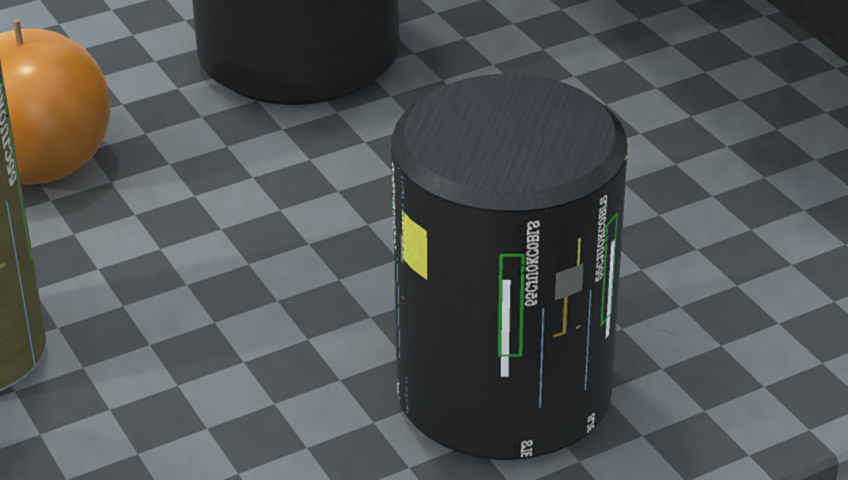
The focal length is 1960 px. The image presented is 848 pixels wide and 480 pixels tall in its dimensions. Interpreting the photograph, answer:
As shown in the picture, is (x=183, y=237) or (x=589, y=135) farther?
(x=183, y=237)

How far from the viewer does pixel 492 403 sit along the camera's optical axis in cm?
63.1

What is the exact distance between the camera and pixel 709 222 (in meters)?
0.755

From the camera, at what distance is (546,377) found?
62.6 centimetres

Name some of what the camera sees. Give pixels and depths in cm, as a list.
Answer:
- can [507, 263]: 59.6 cm

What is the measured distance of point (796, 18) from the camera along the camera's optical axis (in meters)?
0.868

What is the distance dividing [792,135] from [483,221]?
256 millimetres

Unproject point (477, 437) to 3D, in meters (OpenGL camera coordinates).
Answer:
(0.018, -0.065, -0.641)

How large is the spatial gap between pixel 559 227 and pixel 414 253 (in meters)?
0.050

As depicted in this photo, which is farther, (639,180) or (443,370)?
(639,180)

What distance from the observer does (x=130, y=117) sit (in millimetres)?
818

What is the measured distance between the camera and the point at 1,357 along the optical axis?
2.191 ft

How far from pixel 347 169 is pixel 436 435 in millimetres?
169

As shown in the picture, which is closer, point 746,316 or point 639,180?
point 746,316

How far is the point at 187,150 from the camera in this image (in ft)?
2.618

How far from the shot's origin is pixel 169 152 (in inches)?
31.38

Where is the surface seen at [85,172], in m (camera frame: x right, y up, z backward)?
(-0.136, 0.027, -0.786)
